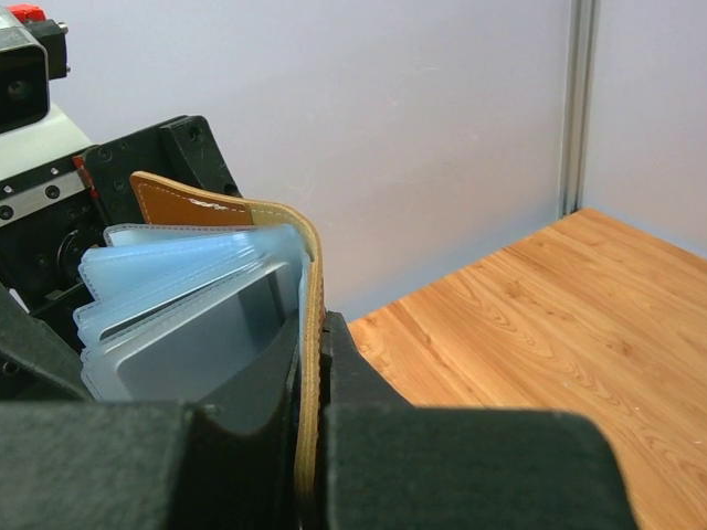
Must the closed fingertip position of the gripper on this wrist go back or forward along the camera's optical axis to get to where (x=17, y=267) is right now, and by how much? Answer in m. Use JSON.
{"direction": "forward", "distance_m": 0.029}

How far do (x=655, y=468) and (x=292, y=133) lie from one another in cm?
58.8

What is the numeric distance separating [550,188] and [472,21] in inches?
14.78

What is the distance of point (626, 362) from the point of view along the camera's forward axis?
0.64 meters

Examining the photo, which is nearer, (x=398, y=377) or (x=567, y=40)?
(x=398, y=377)

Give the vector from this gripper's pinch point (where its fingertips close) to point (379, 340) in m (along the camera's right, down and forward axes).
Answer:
(0.051, 0.101, 0.608)

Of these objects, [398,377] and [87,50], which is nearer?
[87,50]

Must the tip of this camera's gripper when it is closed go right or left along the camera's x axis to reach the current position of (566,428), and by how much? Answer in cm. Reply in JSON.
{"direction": "right", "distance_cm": 2.6}

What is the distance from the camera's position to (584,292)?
755 mm

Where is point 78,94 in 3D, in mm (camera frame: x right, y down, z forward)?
(-305, -189, 512)

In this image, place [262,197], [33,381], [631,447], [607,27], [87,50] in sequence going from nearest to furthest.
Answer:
[33,381] < [87,50] < [631,447] < [262,197] < [607,27]

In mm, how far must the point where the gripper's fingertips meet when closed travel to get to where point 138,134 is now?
136

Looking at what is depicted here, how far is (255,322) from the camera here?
127 millimetres

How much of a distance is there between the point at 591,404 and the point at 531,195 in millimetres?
440

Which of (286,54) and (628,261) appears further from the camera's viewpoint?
(628,261)

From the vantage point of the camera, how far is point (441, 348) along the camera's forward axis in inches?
28.30

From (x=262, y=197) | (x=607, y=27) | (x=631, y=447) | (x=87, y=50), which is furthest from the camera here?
(x=607, y=27)

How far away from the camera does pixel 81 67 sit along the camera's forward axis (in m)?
0.50

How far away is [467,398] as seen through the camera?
641 millimetres

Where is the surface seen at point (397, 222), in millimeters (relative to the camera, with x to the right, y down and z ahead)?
(72, -71, 795)

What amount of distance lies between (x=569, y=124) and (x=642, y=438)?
1.811ft

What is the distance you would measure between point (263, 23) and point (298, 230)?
0.52 meters

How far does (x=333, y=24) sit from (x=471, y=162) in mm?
333

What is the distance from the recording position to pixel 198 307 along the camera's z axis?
0.12m

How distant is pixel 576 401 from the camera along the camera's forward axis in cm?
60.5

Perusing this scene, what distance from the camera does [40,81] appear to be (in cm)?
18.2

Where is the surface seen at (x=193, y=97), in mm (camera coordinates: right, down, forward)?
(-194, -204, 568)
